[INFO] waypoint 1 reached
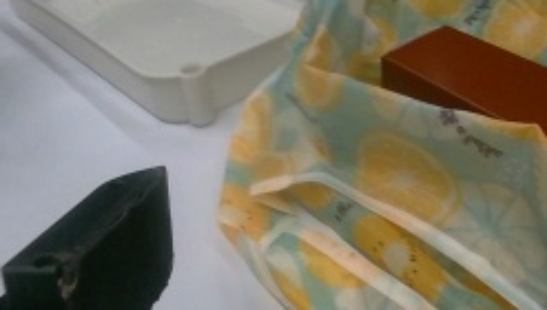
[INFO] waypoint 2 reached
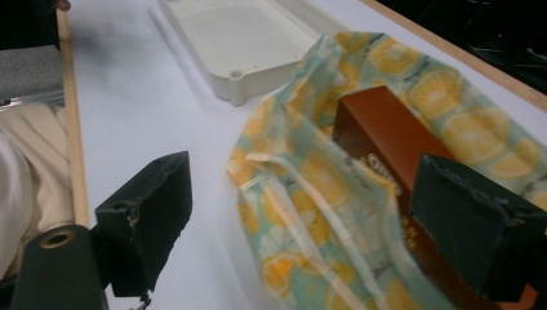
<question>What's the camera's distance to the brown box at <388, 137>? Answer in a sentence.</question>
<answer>The camera is 21.9 cm from the brown box at <388, 137>.</answer>
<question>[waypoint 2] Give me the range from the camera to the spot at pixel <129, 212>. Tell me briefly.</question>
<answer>6.2 cm, roughly.</answer>
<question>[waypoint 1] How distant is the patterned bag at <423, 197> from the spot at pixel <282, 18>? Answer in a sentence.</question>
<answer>It comes to 28.6 cm.</answer>
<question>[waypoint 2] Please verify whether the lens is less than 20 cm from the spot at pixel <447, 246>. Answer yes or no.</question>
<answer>yes</answer>
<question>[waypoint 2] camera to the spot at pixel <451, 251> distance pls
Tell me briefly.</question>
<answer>Roughly 7.5 cm.</answer>
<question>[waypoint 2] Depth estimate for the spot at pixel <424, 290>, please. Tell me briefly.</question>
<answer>Estimated at 13.4 cm.</answer>
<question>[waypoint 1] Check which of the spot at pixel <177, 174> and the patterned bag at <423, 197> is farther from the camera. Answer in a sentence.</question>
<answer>The spot at pixel <177, 174> is deeper.</answer>
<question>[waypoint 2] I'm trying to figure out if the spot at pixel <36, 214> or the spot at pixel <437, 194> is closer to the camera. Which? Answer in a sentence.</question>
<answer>The spot at pixel <437, 194> is nearer the lens.</answer>
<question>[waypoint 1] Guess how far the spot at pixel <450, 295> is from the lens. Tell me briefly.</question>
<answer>Roughly 17.2 cm from the viewpoint.</answer>
